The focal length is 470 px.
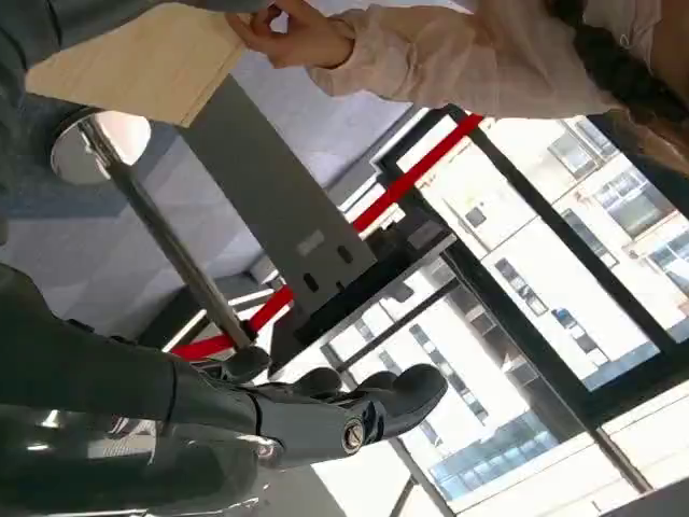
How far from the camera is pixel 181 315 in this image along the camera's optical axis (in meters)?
3.180

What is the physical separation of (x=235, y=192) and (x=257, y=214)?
8.4 centimetres

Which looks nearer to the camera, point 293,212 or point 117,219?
point 293,212

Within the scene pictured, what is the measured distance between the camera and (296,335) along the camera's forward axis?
104.3 centimetres

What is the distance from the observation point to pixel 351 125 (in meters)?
2.807

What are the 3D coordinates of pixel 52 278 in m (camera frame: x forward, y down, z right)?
(1.992, 0.089, -1.302)

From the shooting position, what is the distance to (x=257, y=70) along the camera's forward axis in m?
1.796

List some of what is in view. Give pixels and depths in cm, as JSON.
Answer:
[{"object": "chrome stand", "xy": [99, 145], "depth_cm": 144.3}, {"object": "grey post panel", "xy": [282, 226], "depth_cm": 109.0}]

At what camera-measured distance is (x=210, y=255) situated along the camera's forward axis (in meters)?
3.017

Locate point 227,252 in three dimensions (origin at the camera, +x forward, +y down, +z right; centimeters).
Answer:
(319.8, -4.0, -81.4)

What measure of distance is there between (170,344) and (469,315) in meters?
2.136

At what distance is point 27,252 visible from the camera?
1746 mm

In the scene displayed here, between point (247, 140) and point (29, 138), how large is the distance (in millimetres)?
725

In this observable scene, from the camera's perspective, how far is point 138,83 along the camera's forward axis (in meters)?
0.483

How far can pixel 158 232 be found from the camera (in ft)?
4.616

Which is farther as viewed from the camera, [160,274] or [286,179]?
[160,274]

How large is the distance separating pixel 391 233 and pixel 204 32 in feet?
2.406

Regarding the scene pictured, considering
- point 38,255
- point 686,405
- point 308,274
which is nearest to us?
point 308,274
